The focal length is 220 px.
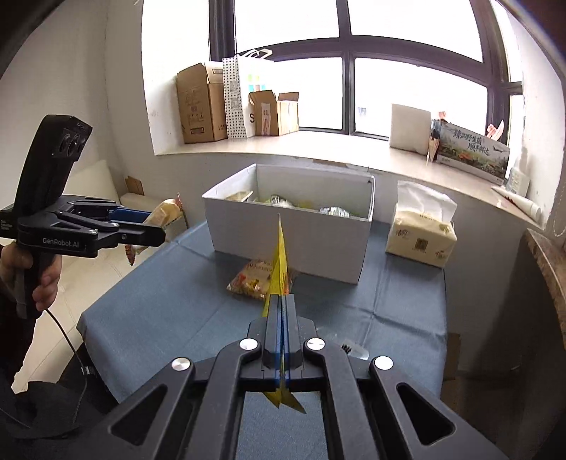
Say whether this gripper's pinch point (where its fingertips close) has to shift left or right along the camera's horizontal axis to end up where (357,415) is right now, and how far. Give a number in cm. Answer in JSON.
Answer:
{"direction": "right", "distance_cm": 2.0}

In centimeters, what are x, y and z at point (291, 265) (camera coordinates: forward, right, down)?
(37.4, 2.1, 3.5)

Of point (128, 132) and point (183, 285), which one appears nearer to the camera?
point (183, 285)

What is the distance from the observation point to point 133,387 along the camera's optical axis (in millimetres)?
197

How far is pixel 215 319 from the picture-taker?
0.300 meters

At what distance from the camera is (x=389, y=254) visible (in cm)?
39.7

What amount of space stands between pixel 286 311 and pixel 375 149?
0.719 meters

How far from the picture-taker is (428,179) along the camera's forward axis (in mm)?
404

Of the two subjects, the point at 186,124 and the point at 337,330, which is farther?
the point at 186,124

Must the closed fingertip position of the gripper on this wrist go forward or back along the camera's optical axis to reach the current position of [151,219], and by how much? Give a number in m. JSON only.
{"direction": "forward", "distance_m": 0.049}

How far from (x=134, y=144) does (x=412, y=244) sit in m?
1.277

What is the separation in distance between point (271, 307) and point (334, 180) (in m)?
0.415

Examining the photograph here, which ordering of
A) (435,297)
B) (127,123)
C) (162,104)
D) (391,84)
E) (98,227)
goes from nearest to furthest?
(98,227) < (435,297) < (391,84) < (162,104) < (127,123)

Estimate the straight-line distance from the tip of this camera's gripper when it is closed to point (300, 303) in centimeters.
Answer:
20.1

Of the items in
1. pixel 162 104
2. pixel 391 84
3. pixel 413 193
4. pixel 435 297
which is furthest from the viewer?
pixel 162 104

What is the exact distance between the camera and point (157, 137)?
81.8 cm

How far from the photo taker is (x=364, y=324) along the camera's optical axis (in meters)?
0.278

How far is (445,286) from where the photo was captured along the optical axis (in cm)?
31.7

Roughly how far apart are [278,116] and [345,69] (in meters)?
0.415

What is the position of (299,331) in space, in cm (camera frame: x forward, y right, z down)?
(8.9, 0.9, 3.7)

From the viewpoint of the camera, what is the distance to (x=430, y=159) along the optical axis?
562 mm

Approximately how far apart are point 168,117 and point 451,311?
55.17 inches

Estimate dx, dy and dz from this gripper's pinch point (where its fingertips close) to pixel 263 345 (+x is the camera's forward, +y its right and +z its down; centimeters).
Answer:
(-4.8, -0.7, 0.4)

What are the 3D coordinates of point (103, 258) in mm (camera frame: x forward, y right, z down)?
(843, -899, 70)

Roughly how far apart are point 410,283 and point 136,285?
51.5 centimetres

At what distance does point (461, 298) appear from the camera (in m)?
0.465
